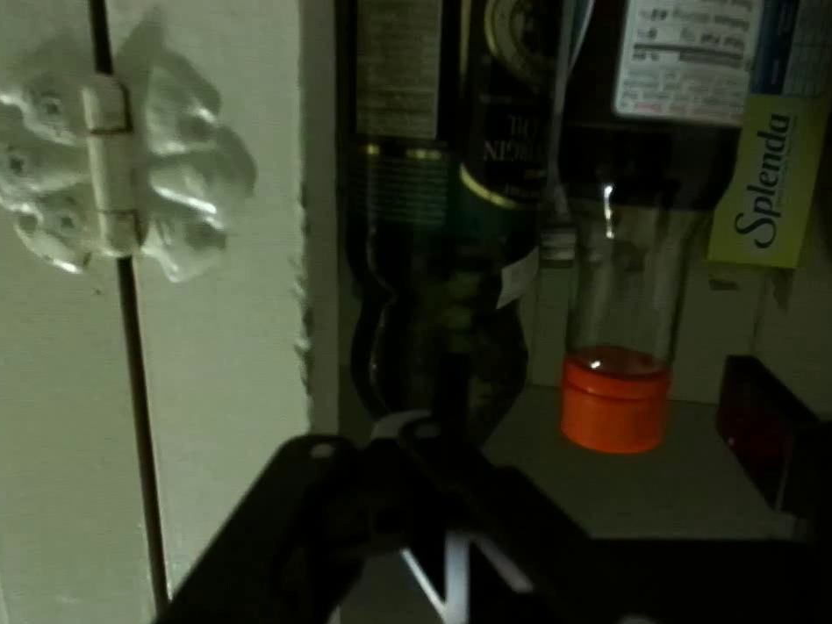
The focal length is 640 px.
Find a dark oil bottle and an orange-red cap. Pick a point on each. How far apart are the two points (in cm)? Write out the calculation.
Dark oil bottle: at (452, 73), depth ≈ 18.1 cm
Orange-red cap: at (615, 405), depth ≈ 18.1 cm
Difference across the image ≈ 10.4 cm
Depth difference = 18.1 - 18.1 = 0.0 cm
Total distance = √(difference across the image² + depth difference²) = √(10.4² + 0.0²) = 10.4 cm
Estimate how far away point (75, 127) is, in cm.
14.6
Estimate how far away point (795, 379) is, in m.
0.503
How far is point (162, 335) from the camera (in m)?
0.162
